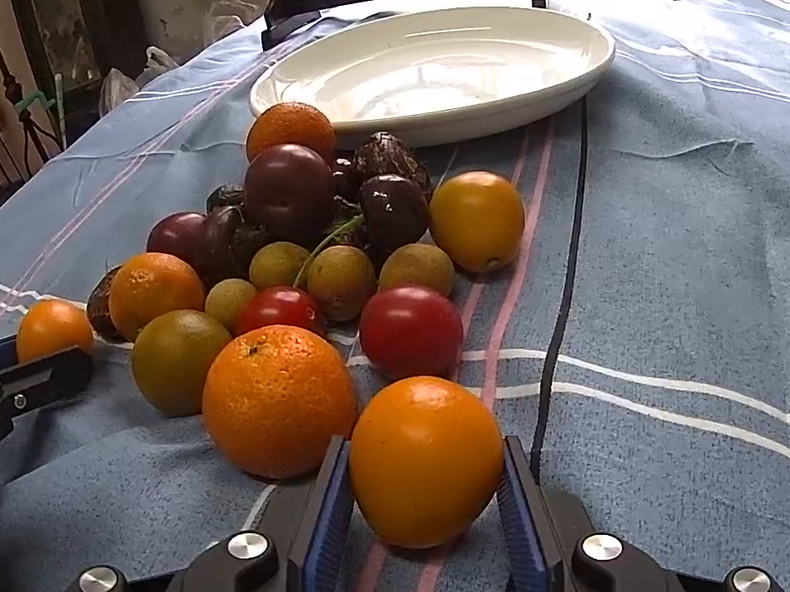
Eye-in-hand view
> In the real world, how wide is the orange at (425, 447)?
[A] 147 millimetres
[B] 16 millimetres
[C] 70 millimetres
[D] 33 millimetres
D
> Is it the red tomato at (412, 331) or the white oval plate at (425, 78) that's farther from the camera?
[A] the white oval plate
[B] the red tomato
A
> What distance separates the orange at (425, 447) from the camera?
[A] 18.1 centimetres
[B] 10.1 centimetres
B
